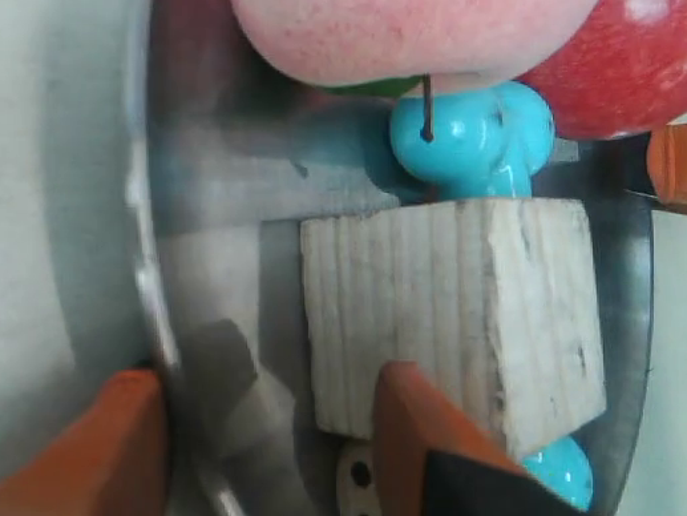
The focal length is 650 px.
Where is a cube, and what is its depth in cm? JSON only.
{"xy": [459, 315], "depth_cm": 12.3}
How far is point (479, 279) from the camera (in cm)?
12.2
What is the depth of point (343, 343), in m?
0.14
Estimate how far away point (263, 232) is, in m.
0.14
